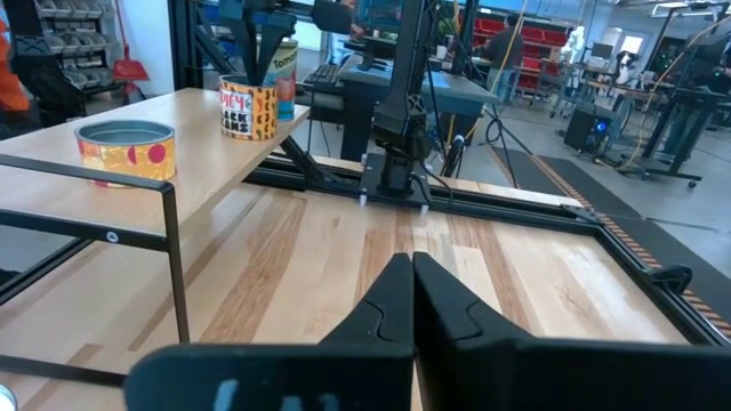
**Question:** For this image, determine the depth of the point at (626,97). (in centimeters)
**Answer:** roughly 418.2 centimeters

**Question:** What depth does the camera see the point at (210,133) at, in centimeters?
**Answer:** roughly 40.2 centimeters

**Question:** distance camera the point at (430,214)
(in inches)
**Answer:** roughly 25.3 inches

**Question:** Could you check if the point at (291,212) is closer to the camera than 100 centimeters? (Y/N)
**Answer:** Y

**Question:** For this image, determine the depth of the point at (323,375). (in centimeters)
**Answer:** roughly 3.5 centimeters

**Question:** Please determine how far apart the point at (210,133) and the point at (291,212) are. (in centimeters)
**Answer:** roughly 20.4 centimeters

